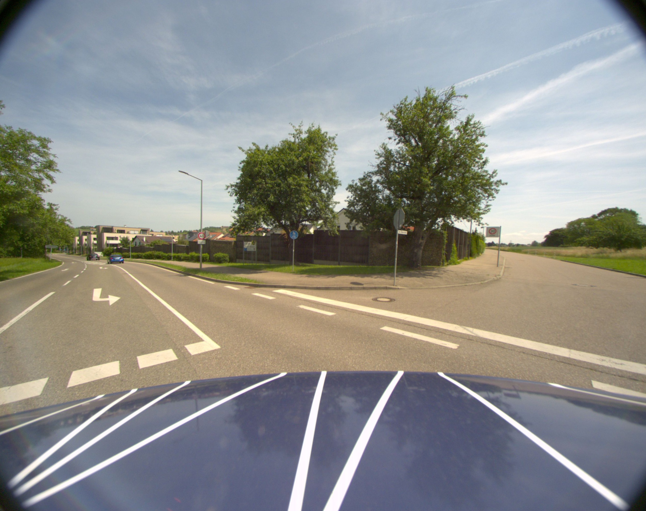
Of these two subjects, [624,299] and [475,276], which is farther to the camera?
[475,276]

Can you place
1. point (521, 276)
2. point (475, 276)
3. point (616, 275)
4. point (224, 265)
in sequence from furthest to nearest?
point (224, 265) → point (616, 275) → point (521, 276) → point (475, 276)

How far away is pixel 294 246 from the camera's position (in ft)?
66.3

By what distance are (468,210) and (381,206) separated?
5.06 metres

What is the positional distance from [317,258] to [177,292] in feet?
47.6

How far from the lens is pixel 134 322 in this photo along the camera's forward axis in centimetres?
569

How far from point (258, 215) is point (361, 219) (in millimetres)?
7046

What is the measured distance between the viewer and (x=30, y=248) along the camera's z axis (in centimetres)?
4286

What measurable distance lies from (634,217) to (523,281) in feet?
363

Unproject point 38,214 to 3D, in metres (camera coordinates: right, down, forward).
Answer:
(-17.40, -2.65, 13.79)

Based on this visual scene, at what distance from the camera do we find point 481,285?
11.6m

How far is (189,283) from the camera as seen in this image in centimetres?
1339

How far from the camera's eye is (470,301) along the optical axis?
838 centimetres

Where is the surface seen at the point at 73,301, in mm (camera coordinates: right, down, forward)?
(-9041, 1541, 8164)

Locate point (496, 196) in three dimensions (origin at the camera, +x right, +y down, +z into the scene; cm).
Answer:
(956, -338, 1263)

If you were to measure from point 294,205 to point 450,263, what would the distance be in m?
13.4

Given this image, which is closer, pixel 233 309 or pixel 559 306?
pixel 233 309

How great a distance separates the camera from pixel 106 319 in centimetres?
588

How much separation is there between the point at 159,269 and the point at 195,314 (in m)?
22.1

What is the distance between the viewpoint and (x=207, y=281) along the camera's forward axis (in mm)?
13798

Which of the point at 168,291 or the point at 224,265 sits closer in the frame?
the point at 168,291

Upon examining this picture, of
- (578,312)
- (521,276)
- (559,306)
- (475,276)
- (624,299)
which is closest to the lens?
(578,312)

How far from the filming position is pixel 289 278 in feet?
44.9
